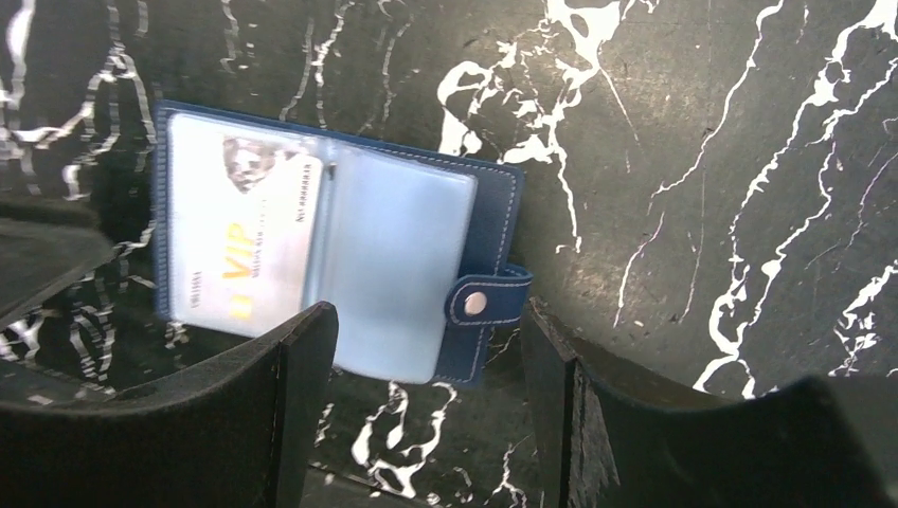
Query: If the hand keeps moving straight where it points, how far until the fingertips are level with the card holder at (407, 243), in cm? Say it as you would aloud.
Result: four centimetres
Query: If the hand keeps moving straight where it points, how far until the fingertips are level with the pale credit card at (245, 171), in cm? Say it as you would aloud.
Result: seven centimetres
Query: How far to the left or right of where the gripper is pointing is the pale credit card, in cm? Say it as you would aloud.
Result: eight centimetres left
